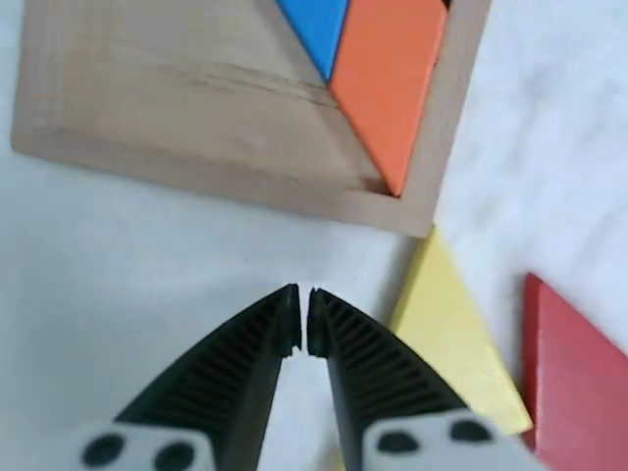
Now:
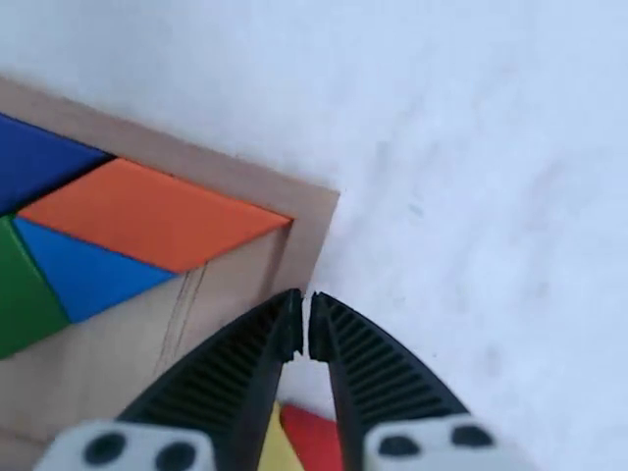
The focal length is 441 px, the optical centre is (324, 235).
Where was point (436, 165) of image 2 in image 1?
out of view
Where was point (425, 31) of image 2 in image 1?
out of view
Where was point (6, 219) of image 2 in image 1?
out of view
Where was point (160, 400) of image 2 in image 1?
on the gripper
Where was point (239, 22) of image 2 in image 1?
out of view
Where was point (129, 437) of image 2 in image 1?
on the gripper
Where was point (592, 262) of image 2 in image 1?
out of view
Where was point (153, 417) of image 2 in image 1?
on the gripper
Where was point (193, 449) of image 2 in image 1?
on the gripper
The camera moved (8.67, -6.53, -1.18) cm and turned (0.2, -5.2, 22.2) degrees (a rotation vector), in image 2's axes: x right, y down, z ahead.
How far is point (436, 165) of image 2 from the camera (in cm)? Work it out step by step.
Match in image 1: out of view, so can't triangulate
Depth by eye ≈ 12.9 cm
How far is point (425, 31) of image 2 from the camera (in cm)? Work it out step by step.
Match in image 1: out of view, so can't triangulate
Depth by eye ≈ 12.2 cm
